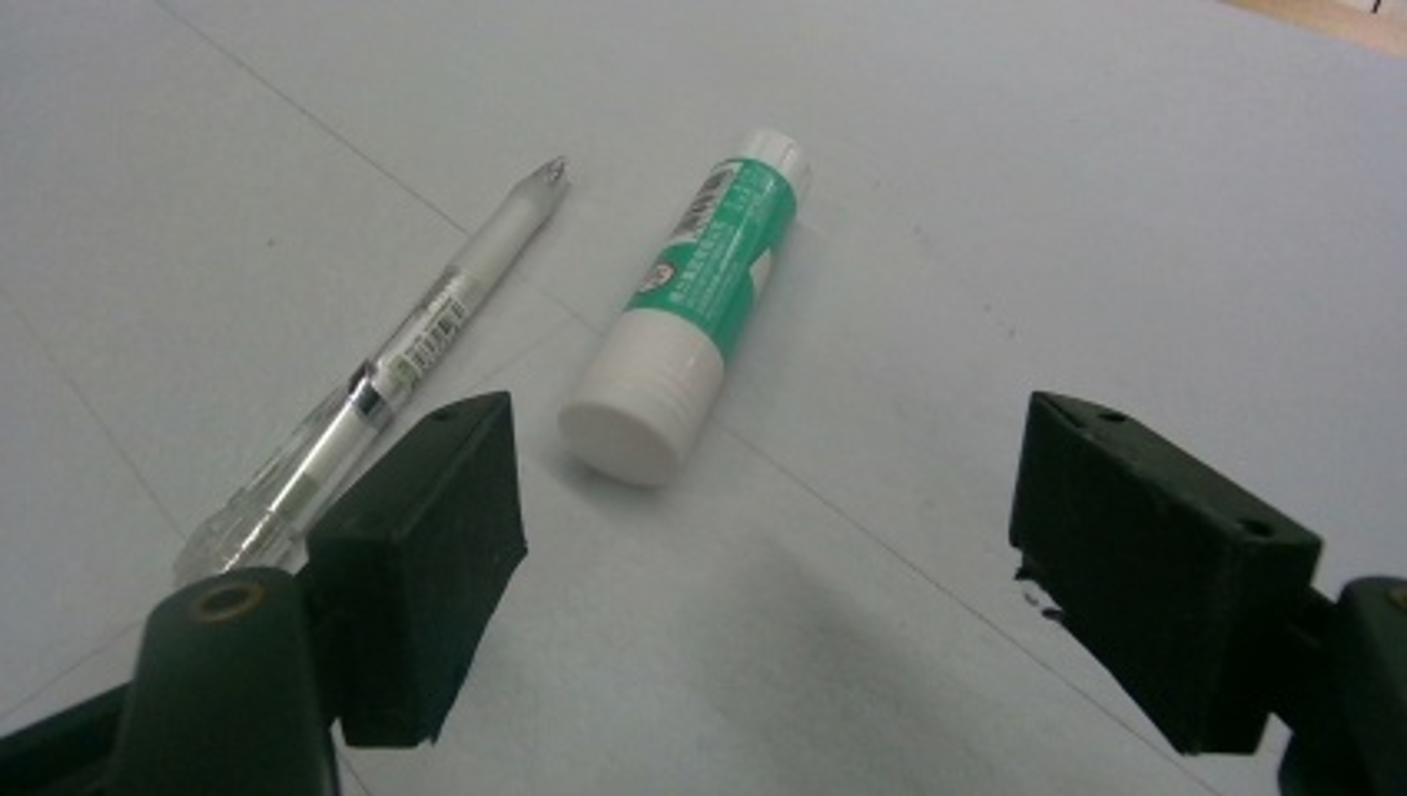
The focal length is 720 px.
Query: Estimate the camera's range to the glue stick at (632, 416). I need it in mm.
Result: about 132 millimetres
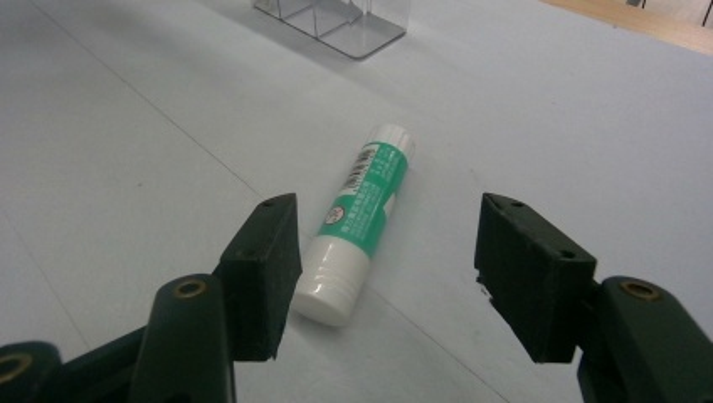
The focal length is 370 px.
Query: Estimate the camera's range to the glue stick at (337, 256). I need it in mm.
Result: about 137 millimetres
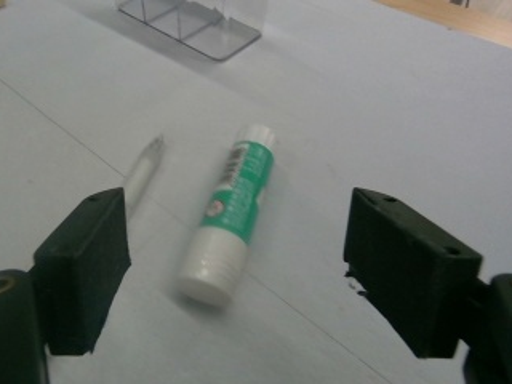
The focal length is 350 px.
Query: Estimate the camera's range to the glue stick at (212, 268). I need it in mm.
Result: about 144 millimetres
